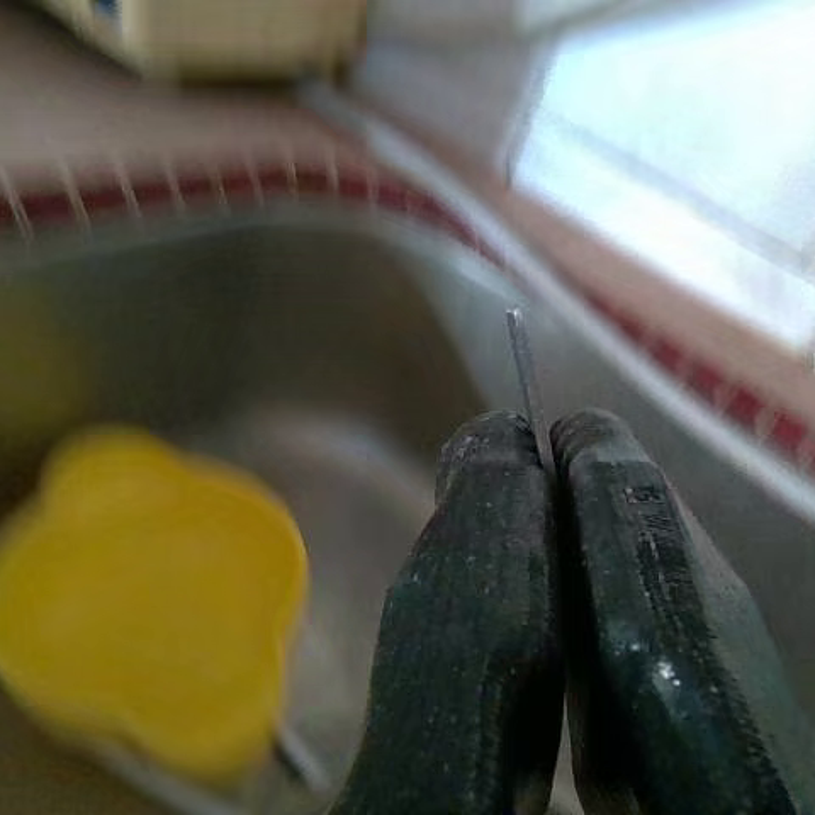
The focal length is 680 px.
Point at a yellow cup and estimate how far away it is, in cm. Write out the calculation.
Position in the image: (141, 590)
Edge pixels: (96, 745), (192, 457)
Apparent size = sqrt((192 - 96)^2 + (745 - 457)^2) = 304 px
Real size: about 11.3 cm
Depth = focal length * real size / apparent size = 680 * 11.3 / 304 = 25.3 cm
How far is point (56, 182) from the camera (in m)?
0.23
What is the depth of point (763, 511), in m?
0.27
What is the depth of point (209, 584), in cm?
24.6
